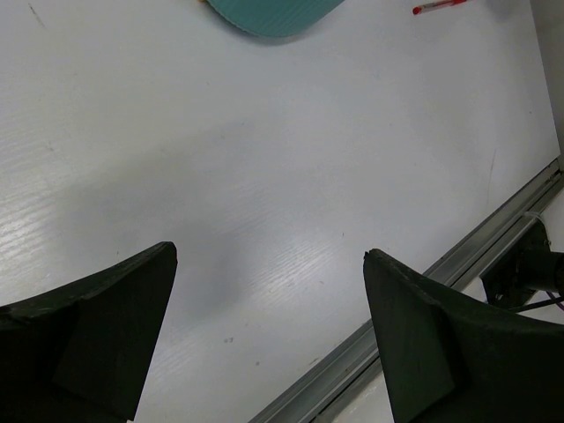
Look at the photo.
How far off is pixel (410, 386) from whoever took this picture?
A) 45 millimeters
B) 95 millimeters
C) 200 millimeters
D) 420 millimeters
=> B
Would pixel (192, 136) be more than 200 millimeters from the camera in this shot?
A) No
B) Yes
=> B
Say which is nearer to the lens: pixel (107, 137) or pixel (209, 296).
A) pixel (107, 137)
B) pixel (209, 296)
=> A
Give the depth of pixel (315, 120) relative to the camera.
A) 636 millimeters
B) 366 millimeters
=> B
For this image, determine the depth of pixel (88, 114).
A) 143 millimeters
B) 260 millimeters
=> B
